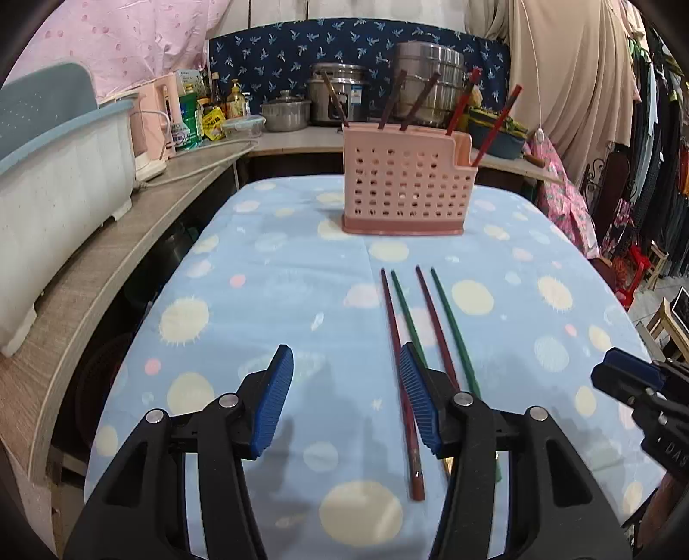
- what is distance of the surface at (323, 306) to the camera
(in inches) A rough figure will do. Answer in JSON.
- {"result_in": 10}
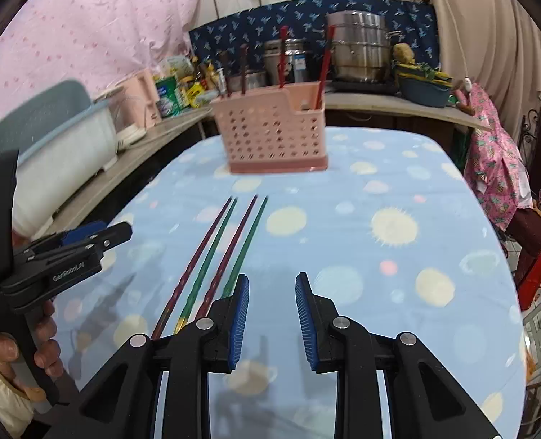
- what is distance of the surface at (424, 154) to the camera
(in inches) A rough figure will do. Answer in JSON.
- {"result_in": 15}
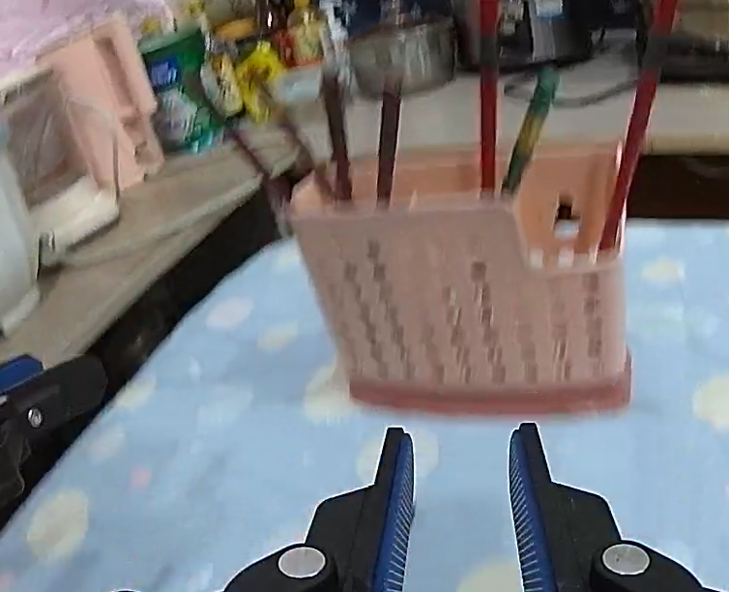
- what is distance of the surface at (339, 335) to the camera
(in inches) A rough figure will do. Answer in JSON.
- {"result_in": 15}
